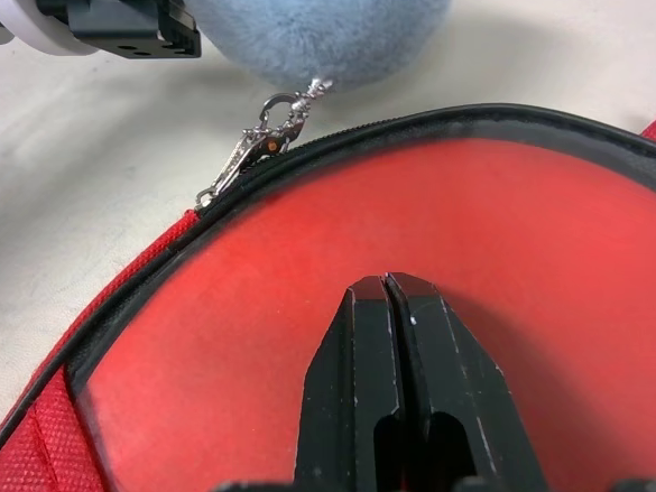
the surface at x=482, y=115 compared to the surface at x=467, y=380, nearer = surface at x=467, y=380
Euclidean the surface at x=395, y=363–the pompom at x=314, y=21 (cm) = 9.2
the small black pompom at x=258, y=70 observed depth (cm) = no small black pompom in view
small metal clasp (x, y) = x=258, y=145
